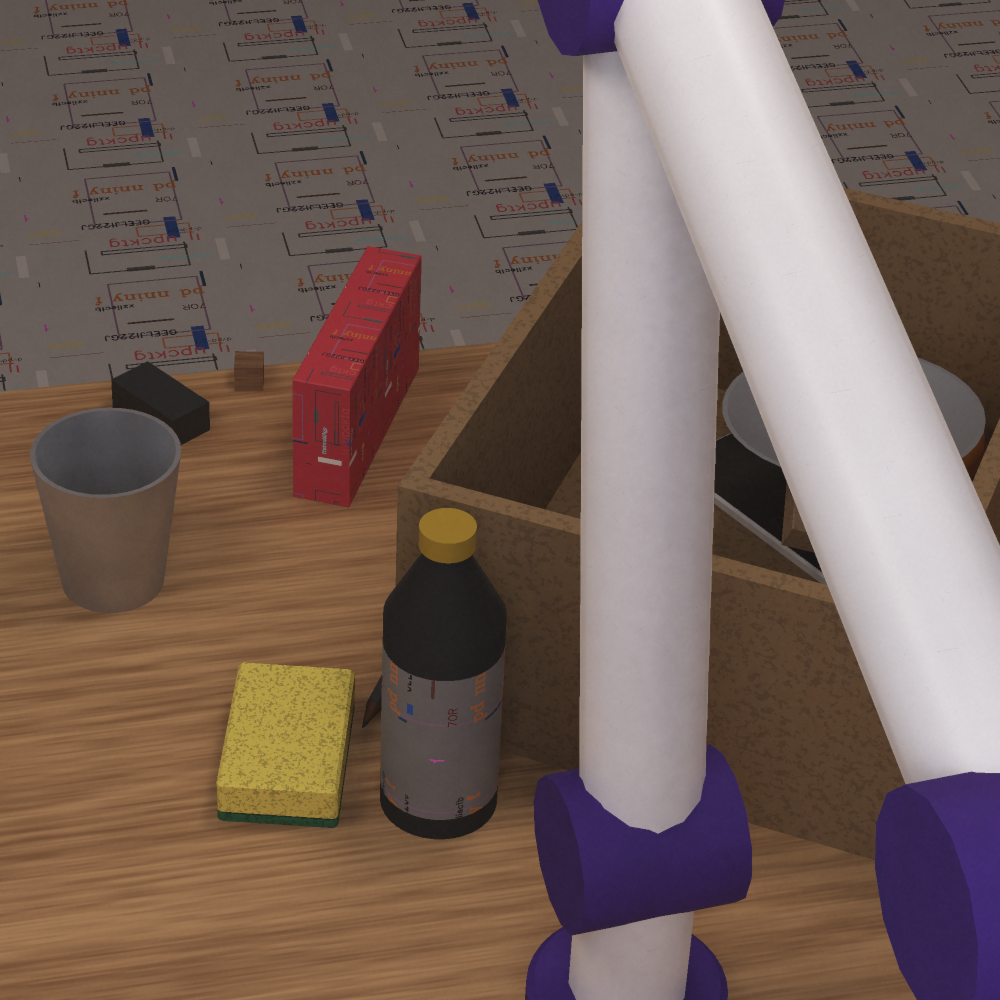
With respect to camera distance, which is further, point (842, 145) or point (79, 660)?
point (842, 145)

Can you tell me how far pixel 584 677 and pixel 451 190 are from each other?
2.121 meters

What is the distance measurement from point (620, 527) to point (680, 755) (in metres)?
0.127

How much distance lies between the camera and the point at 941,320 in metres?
1.833

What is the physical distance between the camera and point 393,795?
158.0cm

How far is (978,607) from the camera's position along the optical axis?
3.157ft

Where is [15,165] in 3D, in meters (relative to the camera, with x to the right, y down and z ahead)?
(-0.576, -0.398, 3.421)

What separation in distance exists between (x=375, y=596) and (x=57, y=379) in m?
1.404

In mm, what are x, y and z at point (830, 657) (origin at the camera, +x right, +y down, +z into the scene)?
(174, 83, 1514)

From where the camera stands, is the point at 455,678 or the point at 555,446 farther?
the point at 555,446

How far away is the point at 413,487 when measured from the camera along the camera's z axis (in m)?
1.557

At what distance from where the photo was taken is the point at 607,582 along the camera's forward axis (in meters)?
1.301

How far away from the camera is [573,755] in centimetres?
162.5

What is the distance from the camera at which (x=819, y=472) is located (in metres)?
1.008

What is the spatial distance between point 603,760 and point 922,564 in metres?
0.401

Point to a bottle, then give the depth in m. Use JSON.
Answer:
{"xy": [442, 686], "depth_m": 1.516}

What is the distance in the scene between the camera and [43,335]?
314.5 centimetres

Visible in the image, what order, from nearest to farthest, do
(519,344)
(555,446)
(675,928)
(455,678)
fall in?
(675,928) → (455,678) → (519,344) → (555,446)
